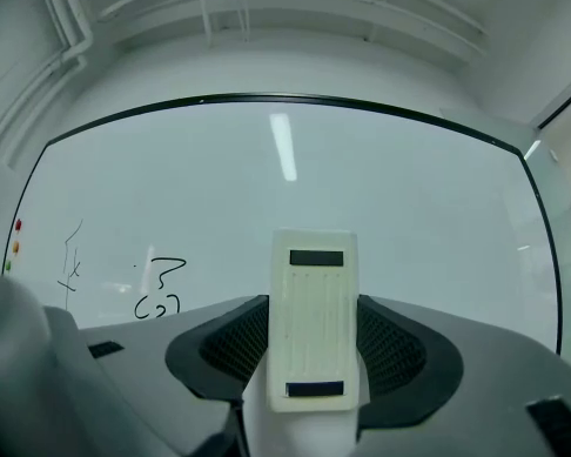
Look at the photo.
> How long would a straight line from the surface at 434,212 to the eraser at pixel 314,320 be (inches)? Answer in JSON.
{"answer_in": 5.7}
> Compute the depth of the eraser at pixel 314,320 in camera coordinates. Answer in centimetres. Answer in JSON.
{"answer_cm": 9.2}
